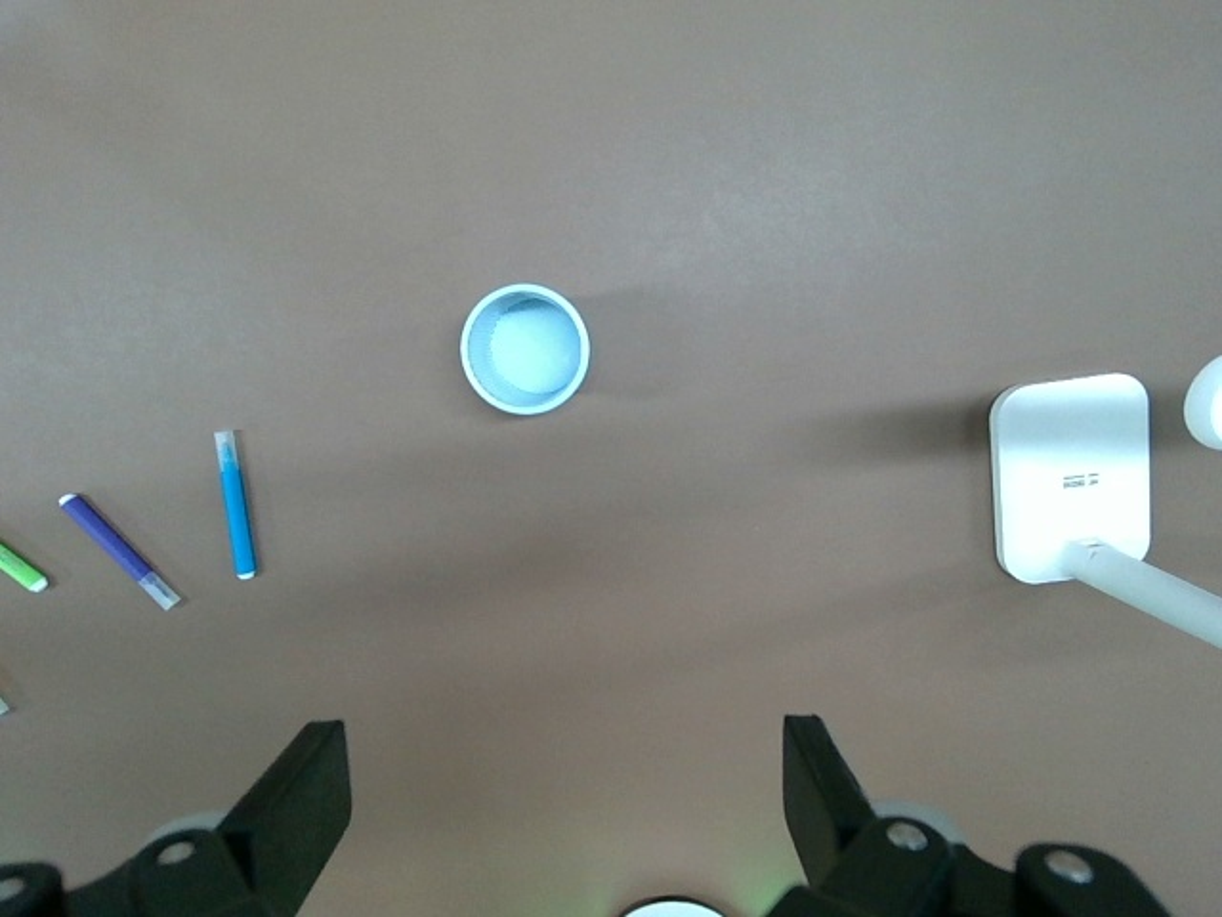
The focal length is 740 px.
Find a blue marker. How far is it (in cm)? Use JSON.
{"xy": [237, 503], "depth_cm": 63.4}
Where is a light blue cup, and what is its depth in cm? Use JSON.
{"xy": [527, 352], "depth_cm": 60.0}
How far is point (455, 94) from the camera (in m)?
0.574
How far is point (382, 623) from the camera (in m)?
0.662
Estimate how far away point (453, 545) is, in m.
0.645
